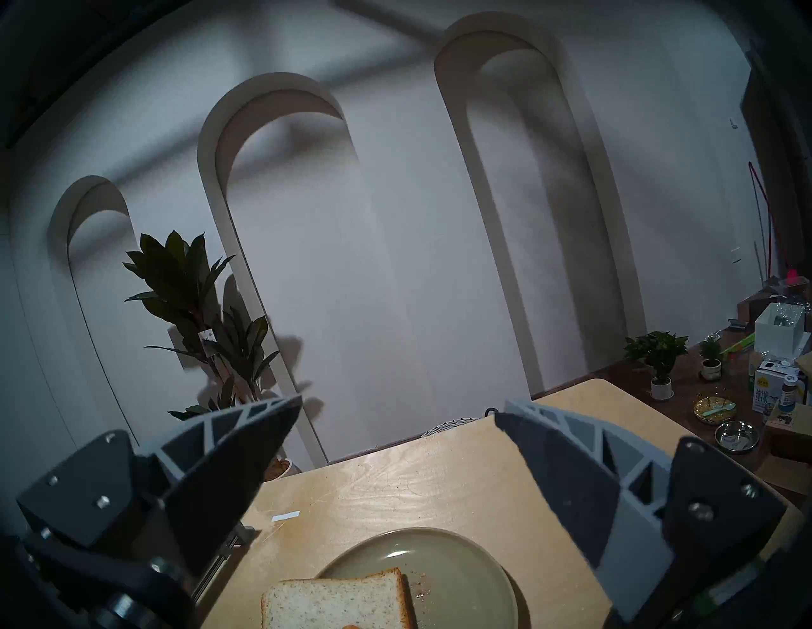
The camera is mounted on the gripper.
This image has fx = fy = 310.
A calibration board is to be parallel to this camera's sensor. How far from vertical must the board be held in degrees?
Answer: 10
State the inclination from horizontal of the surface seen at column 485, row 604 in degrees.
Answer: 22
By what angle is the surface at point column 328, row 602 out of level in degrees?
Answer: 14
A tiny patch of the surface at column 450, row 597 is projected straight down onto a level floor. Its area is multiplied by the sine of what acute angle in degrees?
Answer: 90
